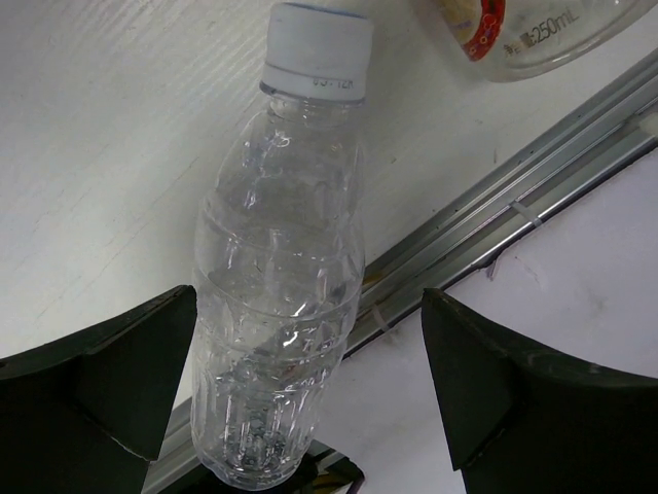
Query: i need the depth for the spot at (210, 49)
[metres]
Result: 0.141 m.
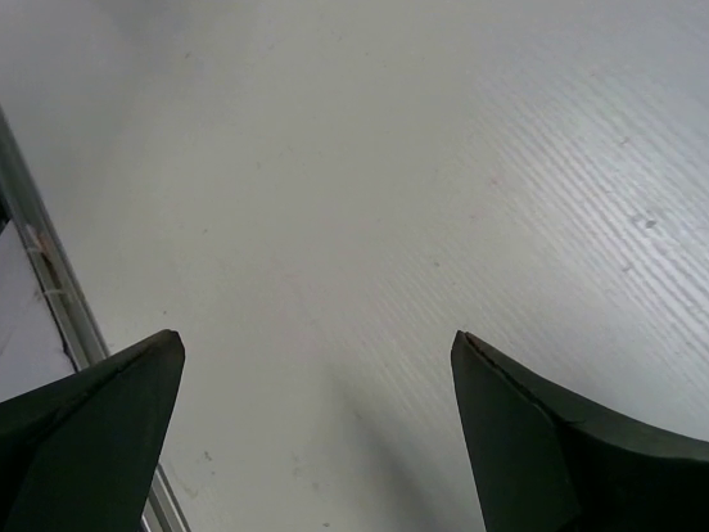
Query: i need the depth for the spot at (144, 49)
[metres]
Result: 0.419 m.
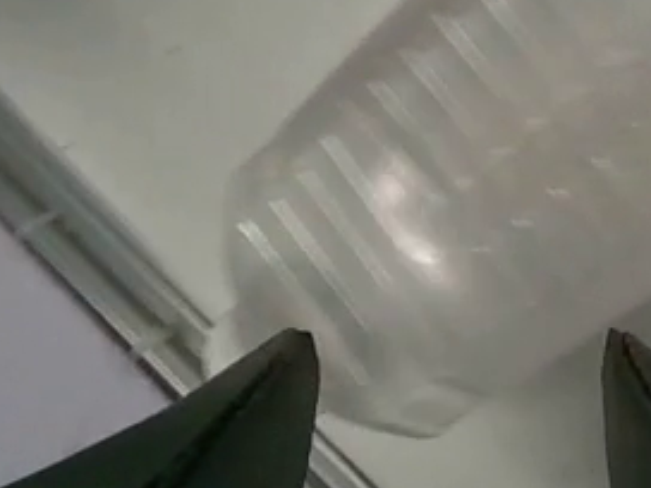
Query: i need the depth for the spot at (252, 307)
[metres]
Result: 0.230 m.
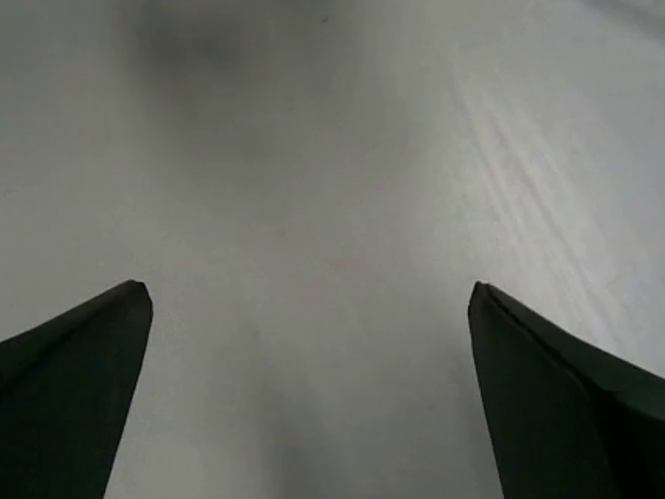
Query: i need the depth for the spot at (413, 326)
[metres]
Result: 0.283 m.
